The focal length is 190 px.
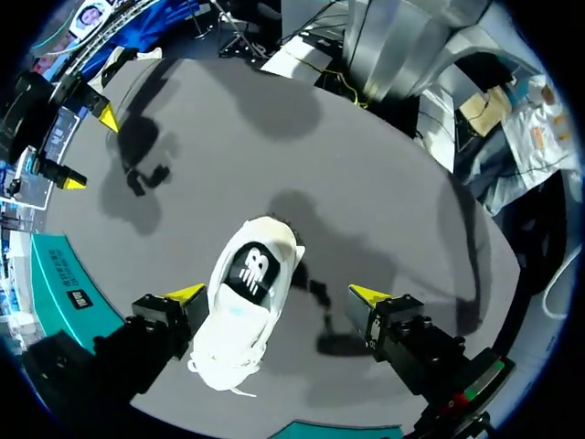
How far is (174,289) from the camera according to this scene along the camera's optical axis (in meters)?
0.272

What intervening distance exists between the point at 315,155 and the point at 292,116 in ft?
0.280

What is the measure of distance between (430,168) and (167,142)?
1.682 ft

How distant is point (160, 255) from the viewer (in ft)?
0.913

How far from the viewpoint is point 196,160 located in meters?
0.296

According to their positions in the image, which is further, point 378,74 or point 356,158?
point 378,74

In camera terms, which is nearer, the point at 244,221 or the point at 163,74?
the point at 244,221

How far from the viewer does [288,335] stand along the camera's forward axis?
0.265 meters

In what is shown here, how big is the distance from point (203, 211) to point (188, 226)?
0.035m

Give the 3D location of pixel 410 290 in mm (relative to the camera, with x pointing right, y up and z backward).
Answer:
(218, -125, -271)

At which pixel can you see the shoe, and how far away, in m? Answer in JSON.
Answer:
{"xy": [245, 306], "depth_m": 0.185}

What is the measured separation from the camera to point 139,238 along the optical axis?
28.1 cm

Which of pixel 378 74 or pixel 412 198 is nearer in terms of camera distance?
pixel 412 198

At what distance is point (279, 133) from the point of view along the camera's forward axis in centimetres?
30.0

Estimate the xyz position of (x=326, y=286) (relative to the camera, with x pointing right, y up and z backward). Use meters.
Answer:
(0.061, -0.102, -0.274)

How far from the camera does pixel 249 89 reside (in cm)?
31.2

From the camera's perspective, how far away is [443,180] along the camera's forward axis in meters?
0.291

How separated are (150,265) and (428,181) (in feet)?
1.755
